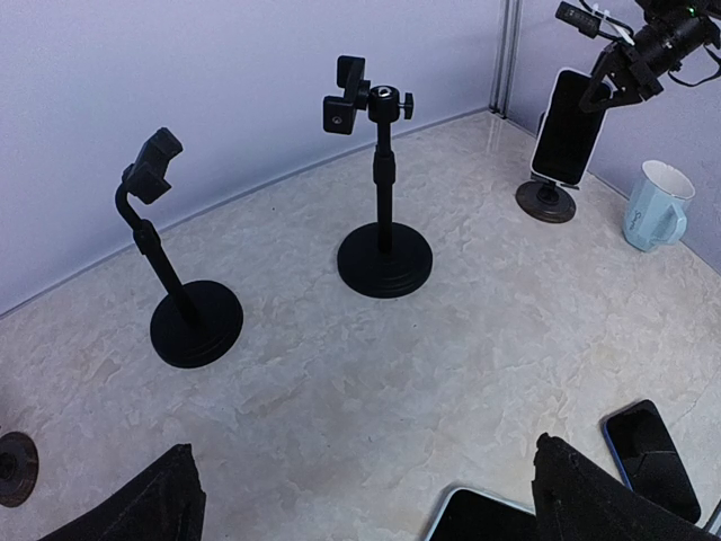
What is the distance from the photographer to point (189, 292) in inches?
17.17

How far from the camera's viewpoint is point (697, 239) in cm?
50.0

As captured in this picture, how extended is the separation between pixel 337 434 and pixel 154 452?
18.2 cm

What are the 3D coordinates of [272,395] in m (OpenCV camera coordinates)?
(-0.087, 0.120, 0.368)

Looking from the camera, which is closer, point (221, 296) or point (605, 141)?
point (221, 296)

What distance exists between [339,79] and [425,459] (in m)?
0.347

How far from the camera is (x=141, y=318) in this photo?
433 mm

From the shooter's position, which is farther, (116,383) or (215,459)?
(116,383)

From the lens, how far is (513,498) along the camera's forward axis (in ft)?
0.942

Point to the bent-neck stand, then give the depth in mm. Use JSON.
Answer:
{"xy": [194, 325], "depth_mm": 406}

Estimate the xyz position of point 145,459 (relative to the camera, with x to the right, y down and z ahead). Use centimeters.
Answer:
(-21.1, 18.3, 31.9)

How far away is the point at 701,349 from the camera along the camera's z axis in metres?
0.357

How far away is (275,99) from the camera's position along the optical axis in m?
0.540

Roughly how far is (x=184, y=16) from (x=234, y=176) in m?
0.260

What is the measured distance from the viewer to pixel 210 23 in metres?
0.414

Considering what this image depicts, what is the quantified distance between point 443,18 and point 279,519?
0.744m

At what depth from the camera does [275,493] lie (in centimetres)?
30.3

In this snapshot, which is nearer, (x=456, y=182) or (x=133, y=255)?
(x=133, y=255)
